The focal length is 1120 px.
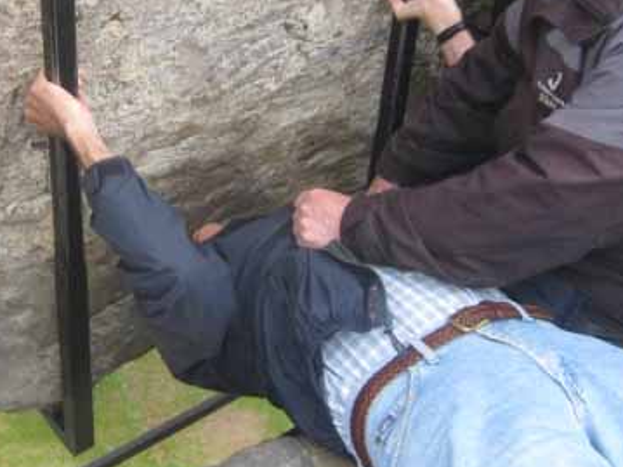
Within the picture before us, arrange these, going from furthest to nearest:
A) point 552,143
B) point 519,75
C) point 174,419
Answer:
point 174,419, point 519,75, point 552,143

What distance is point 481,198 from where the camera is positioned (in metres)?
2.18

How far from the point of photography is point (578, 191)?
2.07 meters

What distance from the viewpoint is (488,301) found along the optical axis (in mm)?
2251

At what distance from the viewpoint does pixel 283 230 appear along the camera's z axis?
251 centimetres

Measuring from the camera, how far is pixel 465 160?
2.76m

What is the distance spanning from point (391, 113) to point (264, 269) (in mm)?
753

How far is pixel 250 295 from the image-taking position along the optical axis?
2.42 m

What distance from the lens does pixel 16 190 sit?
246cm

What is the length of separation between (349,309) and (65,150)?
0.69 m

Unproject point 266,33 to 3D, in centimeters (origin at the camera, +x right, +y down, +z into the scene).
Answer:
(-11, -47, 263)

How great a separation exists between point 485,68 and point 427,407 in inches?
35.7

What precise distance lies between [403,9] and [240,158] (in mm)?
559

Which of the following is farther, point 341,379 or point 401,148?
point 401,148

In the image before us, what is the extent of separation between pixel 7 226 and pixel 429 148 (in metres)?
1.03

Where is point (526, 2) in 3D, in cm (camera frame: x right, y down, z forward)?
(47, -50, 245)

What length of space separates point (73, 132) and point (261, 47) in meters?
0.61

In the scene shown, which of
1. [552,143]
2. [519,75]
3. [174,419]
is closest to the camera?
[552,143]

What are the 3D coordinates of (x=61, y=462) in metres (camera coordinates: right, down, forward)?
(-0.73, 0.66, 3.22)

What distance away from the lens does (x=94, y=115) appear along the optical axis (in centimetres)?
243

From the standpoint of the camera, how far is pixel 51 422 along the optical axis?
320 centimetres

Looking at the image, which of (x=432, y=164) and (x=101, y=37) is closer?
(x=101, y=37)
